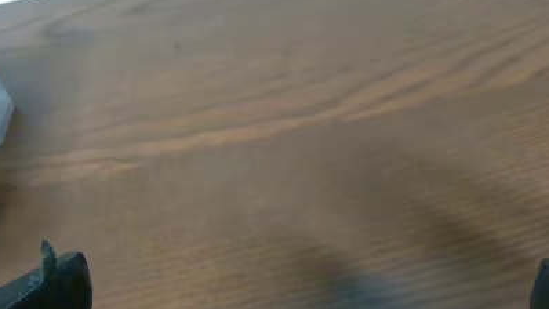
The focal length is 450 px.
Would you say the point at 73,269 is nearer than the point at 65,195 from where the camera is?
Yes

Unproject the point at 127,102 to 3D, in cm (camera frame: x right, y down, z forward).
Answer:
(-12.4, -4.5, 39.1)

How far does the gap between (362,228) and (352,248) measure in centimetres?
1.4

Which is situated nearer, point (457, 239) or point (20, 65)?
point (457, 239)

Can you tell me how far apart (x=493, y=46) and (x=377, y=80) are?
99 mm

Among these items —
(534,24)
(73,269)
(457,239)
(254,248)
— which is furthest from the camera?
(534,24)

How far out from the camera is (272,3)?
45.7 cm

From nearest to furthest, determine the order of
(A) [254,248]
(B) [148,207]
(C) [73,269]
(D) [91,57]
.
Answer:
(C) [73,269] → (A) [254,248] → (B) [148,207] → (D) [91,57]

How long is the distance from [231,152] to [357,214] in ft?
0.348

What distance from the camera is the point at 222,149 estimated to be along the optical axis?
12.93 inches

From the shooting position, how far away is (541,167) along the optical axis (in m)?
0.258

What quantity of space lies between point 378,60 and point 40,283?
32.0cm

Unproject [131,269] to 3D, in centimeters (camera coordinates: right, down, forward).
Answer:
(-8.4, 6.8, 27.6)

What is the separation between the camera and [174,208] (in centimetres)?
30.1

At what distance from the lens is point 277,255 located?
0.260 metres

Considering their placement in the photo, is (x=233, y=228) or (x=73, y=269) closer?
(x=73, y=269)

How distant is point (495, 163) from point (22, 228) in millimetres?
314

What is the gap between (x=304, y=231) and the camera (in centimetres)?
26.8

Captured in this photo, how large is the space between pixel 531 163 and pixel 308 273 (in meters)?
0.151

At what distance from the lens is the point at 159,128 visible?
35.9 centimetres

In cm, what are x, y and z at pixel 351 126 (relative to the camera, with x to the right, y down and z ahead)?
(5.5, -2.0, 31.6)

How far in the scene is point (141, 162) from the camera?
0.338 m

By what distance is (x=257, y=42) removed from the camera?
0.414 metres
